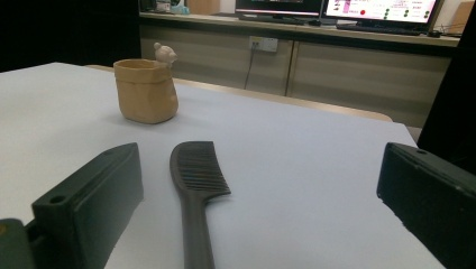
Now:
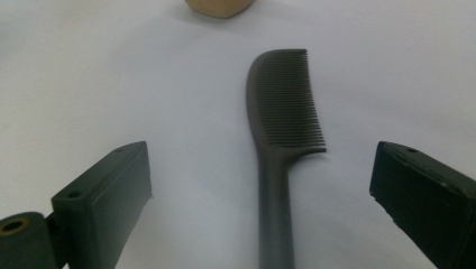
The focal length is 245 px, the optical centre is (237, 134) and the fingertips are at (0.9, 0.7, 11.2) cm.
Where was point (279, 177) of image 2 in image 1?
[200, 209]
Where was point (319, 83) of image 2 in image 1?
[223, 159]
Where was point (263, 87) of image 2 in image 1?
[183, 160]
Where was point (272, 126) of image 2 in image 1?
[190, 180]
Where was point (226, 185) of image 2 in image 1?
[153, 223]
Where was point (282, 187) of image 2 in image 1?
[202, 216]
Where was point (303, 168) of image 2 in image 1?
[214, 206]
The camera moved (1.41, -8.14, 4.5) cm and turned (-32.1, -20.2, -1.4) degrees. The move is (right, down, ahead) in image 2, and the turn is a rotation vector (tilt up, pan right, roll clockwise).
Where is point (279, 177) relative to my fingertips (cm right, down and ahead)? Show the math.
In image 1: (200, 209)
Lens distortion: small
Corrected for the turn = (200, 209) rotated by (32.1, 20.2, 1.4) degrees = (290, 67)
Parallax in y = 67 - 177 = -110 px
Pixels from centre = 67 - 134 = -67 px
Depth = (focal length * move down - pixels from centre * move ahead) / parallax = (245 * (-8.14) - (-67) * 4.5) / (-110) = (-1994.3 - (-301.5)) / (-110) = -1692.8 / (-110) = 15.4 cm
Right of the camera = (x - centre x) * depth / focal length = (279 - 237) * 15.4 / 245 = 2.6 cm
Down from the camera = (y - centre y) * depth / focal length = (177 - 134) * 15.4 / 245 = 2.7 cm
Offset = (right, down, depth) - fingertips = (2.6, 2.7, 15.4) - (0.9, 0.7, 11.2) = (1.7, 2.0, 4.2) cm
If I closed now, would that point be between the fingertips? no
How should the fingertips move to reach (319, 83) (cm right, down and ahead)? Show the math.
In image 1: (223, 159)
Lens distortion: small
Corrected for the turn = (223, 159) rotated by (32.1, 20.2, 1.4) degrees = (319, 10)
Parallax in y = 10 - 83 = -73 px
Pixels from centre = 10 - 134 = -124 px
Depth = (focal length * move down - pixels from centre * move ahead) / parallax = (245 * (-8.14) - (-124) * 4.5) / (-73) = (-1994.3 - (-558)) / (-73) = -1436.3 / (-73) = 19.7 cm
Right of the camera = (x - centre x) * depth / focal length = (319 - 237) * 19.7 / 245 = 6.6 cm
Down from the camera = (y - centre y) * depth / focal length = (83 - 134) * 19.7 / 245 = -4.1 cm
Offset = (right, down, depth) - fingertips = (6.6, -4.1, 19.7) - (0.9, 0.7, 11.2) = (5.7, -4.8, 8.5) cm
If I closed now, would that point be between the fingertips? no
